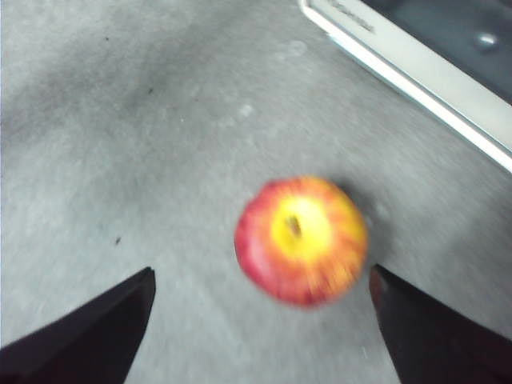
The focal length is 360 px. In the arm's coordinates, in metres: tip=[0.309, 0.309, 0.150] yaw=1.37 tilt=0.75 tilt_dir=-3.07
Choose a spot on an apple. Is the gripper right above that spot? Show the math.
Apple: at (301, 236)
Going straight down, the gripper lands at: (291, 290)
Error right in the image ≈ 0.005 m
Error up in the image ≈ 0.026 m
Image right, in the arm's axes = (cos(yaw), sin(yaw)) = (cos(1.37), sin(1.37)) = (0.199, 0.980)
Image up, in the arm's axes = (-sin(yaw), cos(yaw)) = (-0.980, 0.199)
Move = error right × image right + error up × image up = 0.005 × (0.199, 0.980) + 0.026 × (-0.980, 0.199) = (-0.024, 0.010) m
New position = tip + move = (0.309, 0.309) + (-0.024, 0.010) = (0.285, 0.319) m
Length of the move = √((-0.024)² + 0.010²) = 0.026 m
Lined up (within 0.02 m)? 0.026 ≥ 0.02, so no
